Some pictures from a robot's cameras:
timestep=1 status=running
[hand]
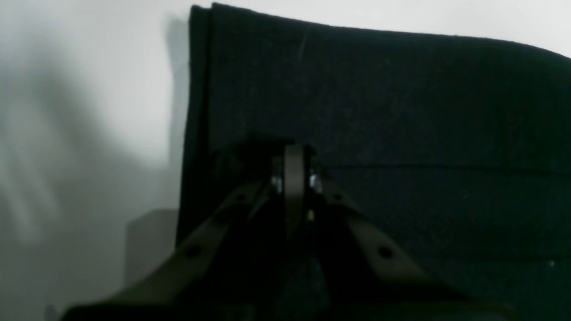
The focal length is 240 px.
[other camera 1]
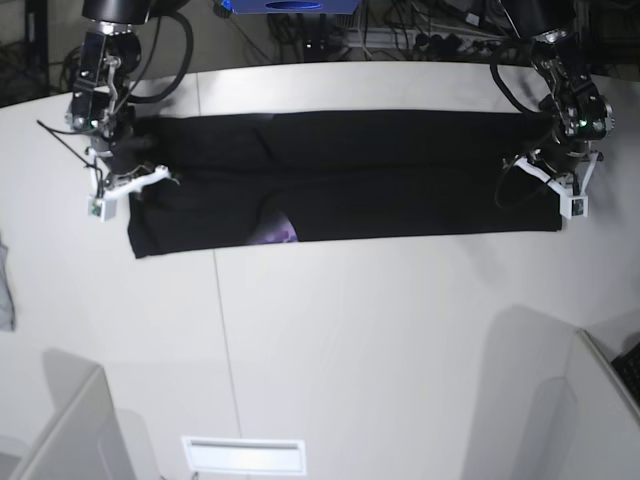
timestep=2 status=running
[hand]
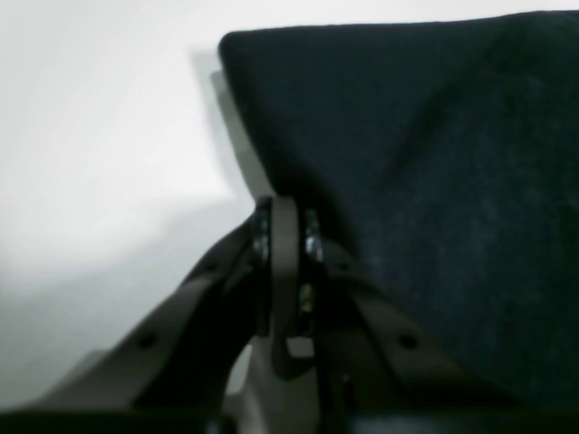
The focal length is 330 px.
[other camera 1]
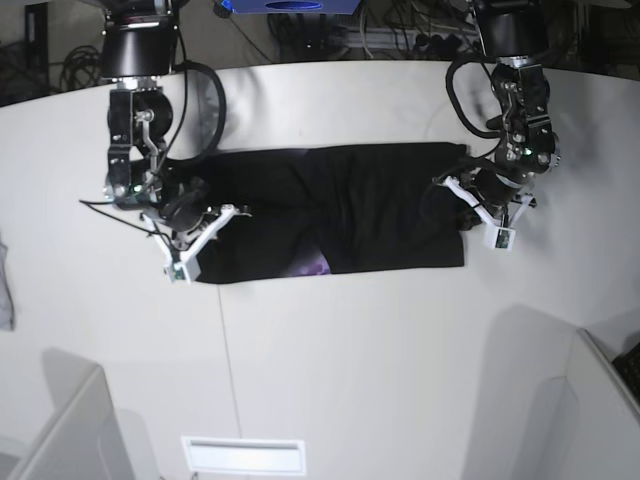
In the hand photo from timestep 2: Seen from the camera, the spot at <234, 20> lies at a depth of 129 mm.
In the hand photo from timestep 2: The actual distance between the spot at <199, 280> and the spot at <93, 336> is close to 55 mm.
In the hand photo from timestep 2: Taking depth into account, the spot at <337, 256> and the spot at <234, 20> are 102 mm apart.
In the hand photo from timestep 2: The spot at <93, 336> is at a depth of 106 mm.
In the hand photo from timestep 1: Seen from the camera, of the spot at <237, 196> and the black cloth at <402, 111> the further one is the black cloth at <402, 111>.
